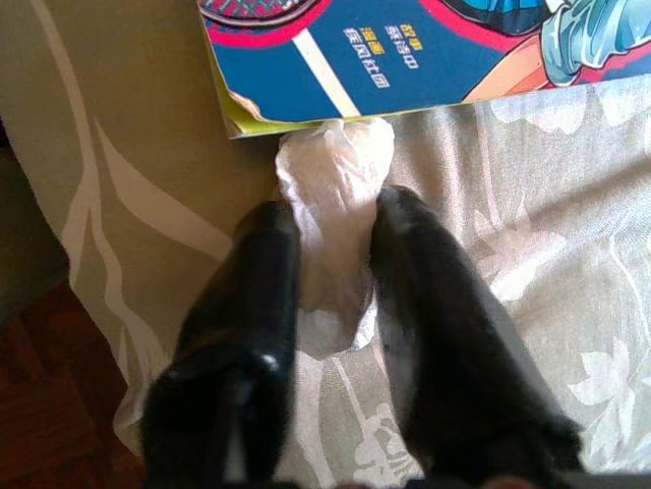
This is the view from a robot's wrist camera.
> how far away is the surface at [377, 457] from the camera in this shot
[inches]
Around 5.2 in
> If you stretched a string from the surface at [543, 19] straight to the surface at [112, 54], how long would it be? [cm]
Around 10.5 cm
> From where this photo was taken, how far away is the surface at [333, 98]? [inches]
Around 3.4 in
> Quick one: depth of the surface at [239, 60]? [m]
Around 0.083 m
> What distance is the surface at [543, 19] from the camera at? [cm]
Around 10.3 cm
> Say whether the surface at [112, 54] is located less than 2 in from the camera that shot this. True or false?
False
